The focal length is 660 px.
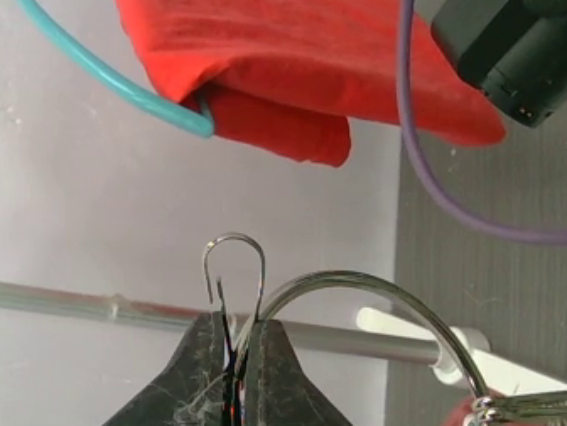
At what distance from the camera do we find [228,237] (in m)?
0.759

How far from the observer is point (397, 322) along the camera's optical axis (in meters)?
0.759

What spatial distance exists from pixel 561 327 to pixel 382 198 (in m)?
0.333

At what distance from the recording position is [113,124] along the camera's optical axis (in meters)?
0.738

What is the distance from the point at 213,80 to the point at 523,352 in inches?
15.24

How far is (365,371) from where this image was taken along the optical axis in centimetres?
80.4

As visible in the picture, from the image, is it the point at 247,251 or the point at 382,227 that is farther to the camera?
the point at 382,227

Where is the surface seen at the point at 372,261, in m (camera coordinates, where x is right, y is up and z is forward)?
(0.111, -0.061, 0.840)

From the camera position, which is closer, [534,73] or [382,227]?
[534,73]

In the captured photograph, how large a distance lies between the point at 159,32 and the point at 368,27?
7.15 inches

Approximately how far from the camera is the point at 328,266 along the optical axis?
32.17 inches

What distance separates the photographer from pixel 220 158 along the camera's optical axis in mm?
781

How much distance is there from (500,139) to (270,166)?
360 mm

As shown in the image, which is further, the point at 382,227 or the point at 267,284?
the point at 382,227

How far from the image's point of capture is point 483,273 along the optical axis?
0.665m

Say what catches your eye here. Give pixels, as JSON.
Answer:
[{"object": "thin silver keyring", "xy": [365, 284]}]

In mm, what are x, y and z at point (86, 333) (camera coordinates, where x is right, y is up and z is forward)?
(-211, -130, 693)

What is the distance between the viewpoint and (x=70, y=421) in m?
0.673
